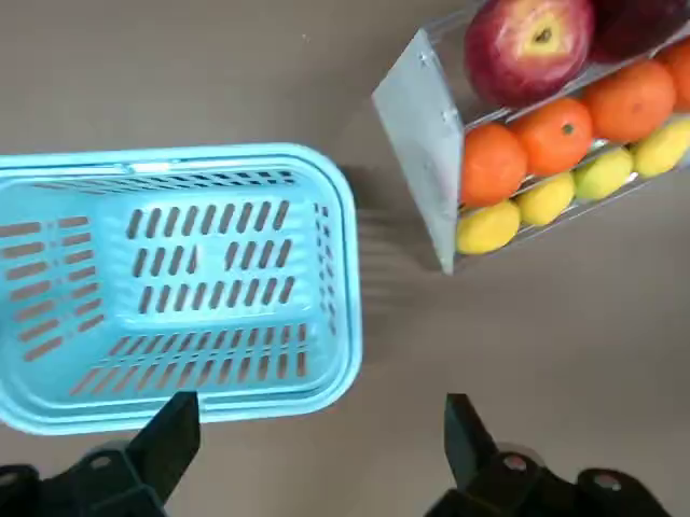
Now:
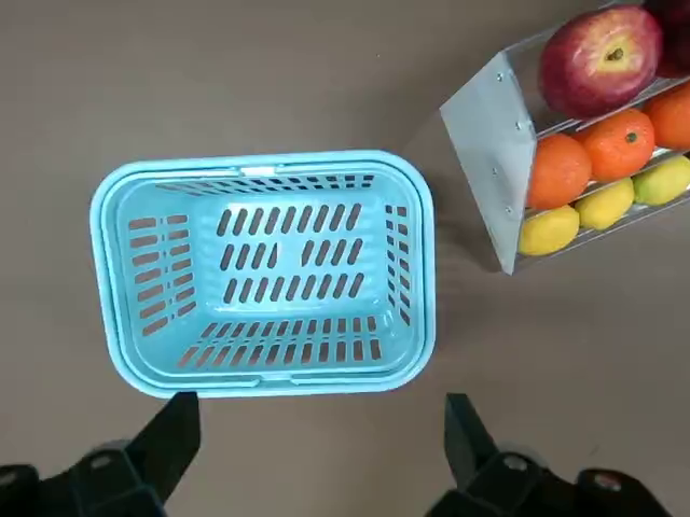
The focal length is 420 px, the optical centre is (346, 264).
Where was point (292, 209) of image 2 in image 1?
[212, 208]
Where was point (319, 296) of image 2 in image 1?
[246, 303]
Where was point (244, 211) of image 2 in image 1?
[157, 211]
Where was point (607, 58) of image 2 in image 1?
[535, 40]
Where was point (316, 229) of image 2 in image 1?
[240, 230]
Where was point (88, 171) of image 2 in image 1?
out of view
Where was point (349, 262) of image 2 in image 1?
[278, 264]
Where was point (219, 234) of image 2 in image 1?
[129, 237]
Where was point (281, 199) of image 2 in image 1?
[200, 197]
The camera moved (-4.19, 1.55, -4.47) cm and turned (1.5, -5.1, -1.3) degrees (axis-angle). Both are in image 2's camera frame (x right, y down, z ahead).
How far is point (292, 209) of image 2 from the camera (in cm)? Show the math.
Same point in image 1: (212, 208)
Lens distortion: small
With the camera's turn undone = (212, 208) rotated by (-1.5, 5.1, 1.3) degrees = (254, 218)
Parallax in x = 254 − 292 = -38 px
Pixels from centre = 254 − 346 = -92 px
Depth = (focal length × move right − pixels from centre × move ahead) / parallax = (420 × (-4.19) − (-92) × (-4.47)) / (-38) = (-1759.8 − 411.24) / (-38) = -2171.04 / (-38) = 57.1 cm
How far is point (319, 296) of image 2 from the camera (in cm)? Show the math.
Same point in image 1: (246, 303)
Lens distortion: small
With the camera's turn undone = (246, 303) rotated by (-1.5, 5.1, 1.3) degrees = (284, 312)
Parallax in x = 284 − 319 = -35 px
Pixels from centre = 284 − 346 = -62 px
Depth = (focal length × move right − pixels from centre × move ahead) / parallax = (420 × (-4.19) − (-62) × (-4.47)) / (-35) = (-1759.8 − 277.14) / (-35) = -2036.94 / (-35) = 58.2 cm
